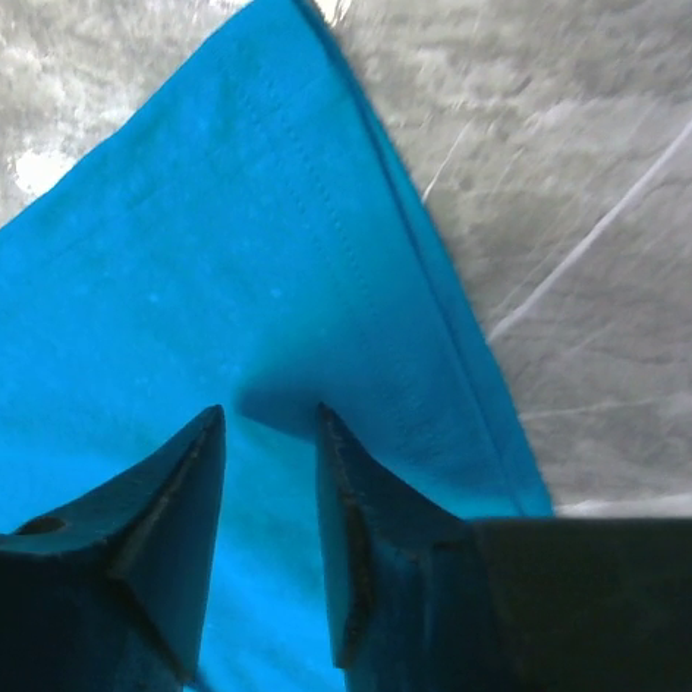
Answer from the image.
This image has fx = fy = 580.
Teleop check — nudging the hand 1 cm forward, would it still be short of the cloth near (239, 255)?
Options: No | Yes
Yes
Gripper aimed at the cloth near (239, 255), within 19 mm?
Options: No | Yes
No
